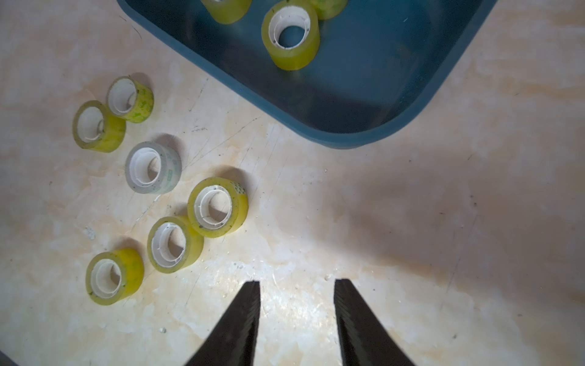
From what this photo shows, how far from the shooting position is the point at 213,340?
0.062m

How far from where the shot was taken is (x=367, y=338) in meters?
0.062

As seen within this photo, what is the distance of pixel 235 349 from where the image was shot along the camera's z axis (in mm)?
63

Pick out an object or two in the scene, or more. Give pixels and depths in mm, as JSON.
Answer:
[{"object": "box", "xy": [380, 78], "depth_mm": 172}]

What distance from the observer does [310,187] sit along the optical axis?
0.179 m

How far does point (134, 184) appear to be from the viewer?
0.193 m

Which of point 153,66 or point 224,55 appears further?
point 153,66

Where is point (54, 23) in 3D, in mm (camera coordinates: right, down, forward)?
(-306, -190, 264)

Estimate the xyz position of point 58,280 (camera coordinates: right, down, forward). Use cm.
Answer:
(-25.6, 10.1, 22.3)

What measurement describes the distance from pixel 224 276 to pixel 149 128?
0.538ft

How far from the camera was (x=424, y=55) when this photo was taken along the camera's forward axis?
16.2 centimetres

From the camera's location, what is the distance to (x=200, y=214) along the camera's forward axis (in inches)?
7.16

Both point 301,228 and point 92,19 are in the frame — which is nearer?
point 301,228

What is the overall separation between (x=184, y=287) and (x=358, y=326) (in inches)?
7.20

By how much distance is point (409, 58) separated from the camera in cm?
16.7

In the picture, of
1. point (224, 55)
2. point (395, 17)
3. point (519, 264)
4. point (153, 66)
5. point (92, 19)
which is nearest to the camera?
point (519, 264)

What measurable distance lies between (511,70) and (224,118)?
0.238m

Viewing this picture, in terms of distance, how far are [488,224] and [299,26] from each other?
0.217 meters
